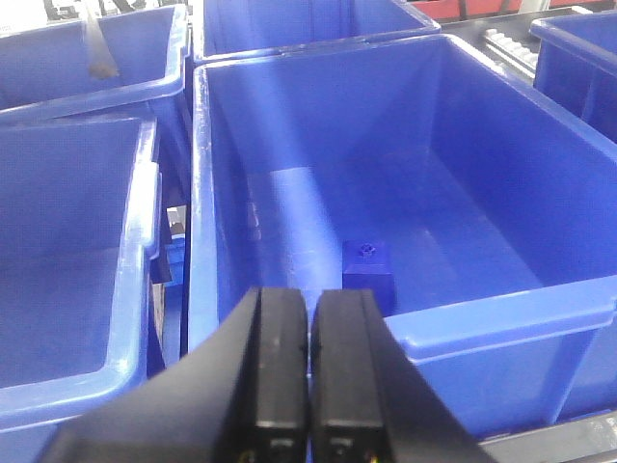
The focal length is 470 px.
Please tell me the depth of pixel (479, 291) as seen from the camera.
0.493 m
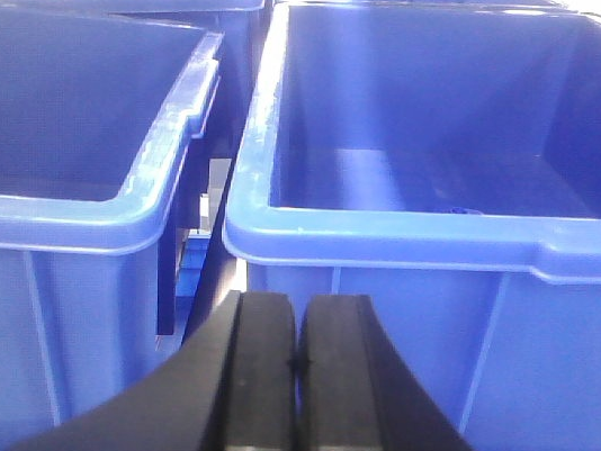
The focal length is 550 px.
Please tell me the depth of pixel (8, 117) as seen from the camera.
0.517 m
